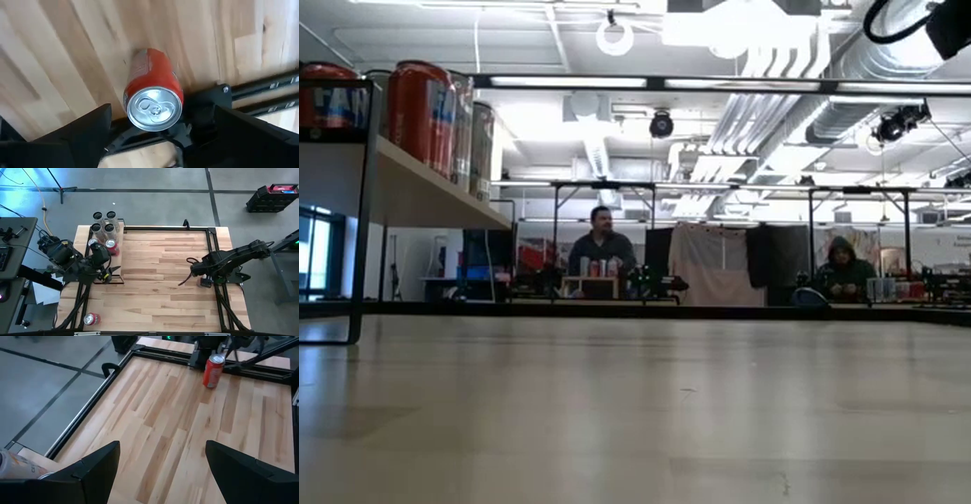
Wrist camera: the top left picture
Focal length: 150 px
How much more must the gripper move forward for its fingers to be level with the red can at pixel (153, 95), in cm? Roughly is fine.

3 cm more.

